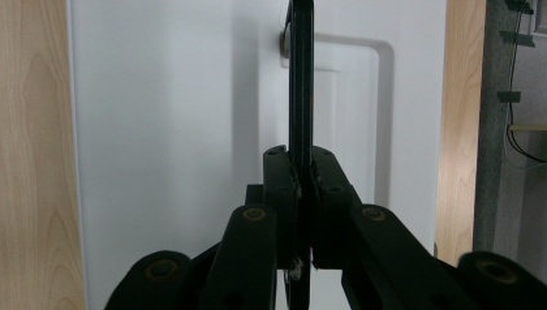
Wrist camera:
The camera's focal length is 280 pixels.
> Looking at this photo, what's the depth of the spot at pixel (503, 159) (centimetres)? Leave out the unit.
125.9
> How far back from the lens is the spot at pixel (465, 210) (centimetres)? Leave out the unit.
36.8
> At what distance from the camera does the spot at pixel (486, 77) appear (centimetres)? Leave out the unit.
118.3
